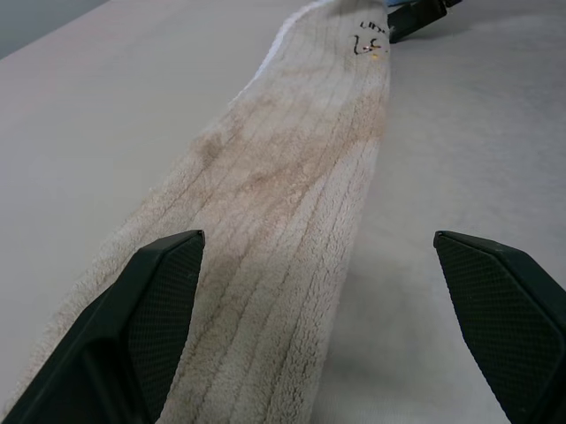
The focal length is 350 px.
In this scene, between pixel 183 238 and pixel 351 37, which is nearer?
pixel 183 238

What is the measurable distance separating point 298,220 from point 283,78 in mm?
125

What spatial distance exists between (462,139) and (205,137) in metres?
0.14

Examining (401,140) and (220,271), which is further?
(401,140)

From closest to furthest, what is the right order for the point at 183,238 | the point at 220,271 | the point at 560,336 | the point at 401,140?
1. the point at 560,336
2. the point at 183,238
3. the point at 220,271
4. the point at 401,140

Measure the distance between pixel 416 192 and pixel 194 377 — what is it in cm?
12.5

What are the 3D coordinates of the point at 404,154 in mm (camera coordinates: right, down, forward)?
(65, -32, 185)

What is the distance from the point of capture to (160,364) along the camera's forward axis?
72 millimetres

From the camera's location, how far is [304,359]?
0.11 meters

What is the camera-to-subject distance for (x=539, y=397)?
0.209ft

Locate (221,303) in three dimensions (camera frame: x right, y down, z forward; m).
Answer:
(-0.021, 0.030, 0.117)

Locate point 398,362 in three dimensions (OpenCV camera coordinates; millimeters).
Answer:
(38, 49, 113)

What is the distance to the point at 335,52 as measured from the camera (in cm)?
23.6

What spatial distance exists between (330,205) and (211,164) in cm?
6.1

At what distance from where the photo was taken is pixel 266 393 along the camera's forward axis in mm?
99

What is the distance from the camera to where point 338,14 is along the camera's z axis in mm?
253

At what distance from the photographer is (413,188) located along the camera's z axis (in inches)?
6.64

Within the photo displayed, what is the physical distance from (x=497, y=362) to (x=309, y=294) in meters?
0.06

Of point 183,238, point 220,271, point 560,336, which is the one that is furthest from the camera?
point 220,271

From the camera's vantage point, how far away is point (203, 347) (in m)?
0.11

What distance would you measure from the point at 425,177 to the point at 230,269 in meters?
0.11

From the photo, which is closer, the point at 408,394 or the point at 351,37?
the point at 408,394

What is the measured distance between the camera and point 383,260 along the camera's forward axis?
141 mm
